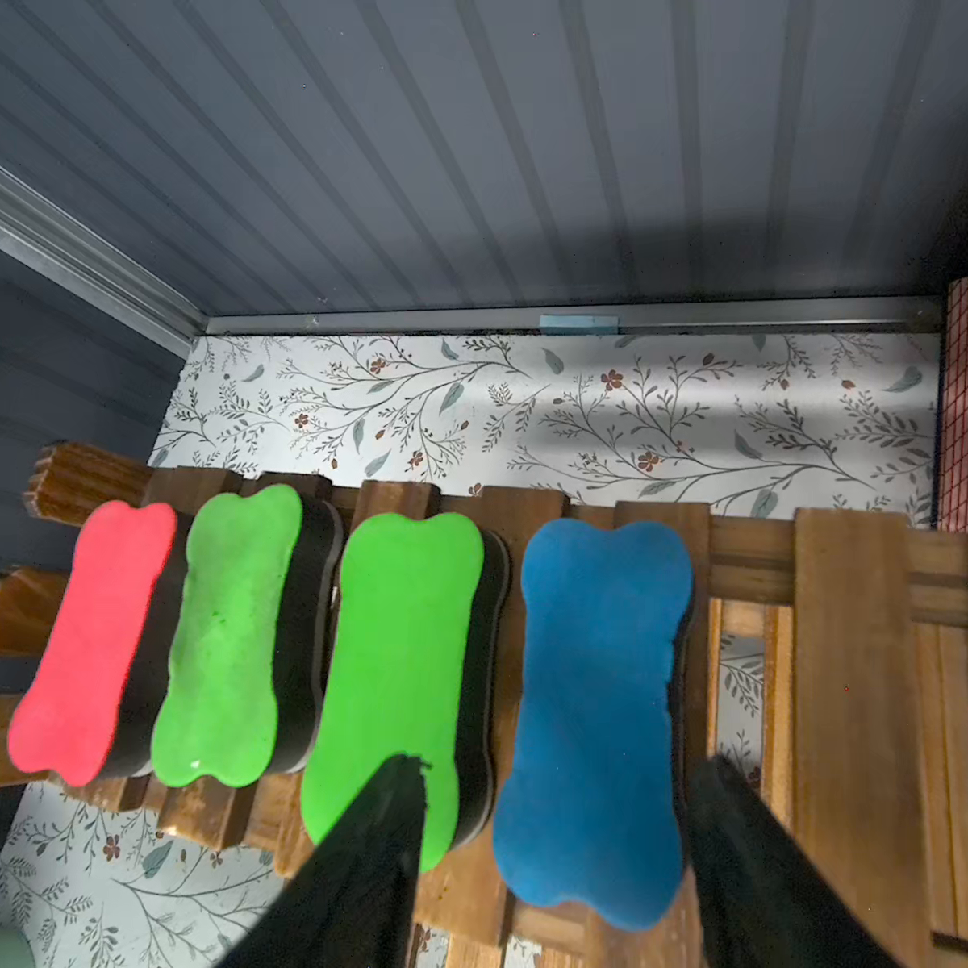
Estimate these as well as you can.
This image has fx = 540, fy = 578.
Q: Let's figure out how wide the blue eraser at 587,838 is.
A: ~3.1 centimeters.
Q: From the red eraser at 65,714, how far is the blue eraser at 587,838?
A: ~14.5 centimeters.
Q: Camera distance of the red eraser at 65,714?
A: ~14.6 centimeters.
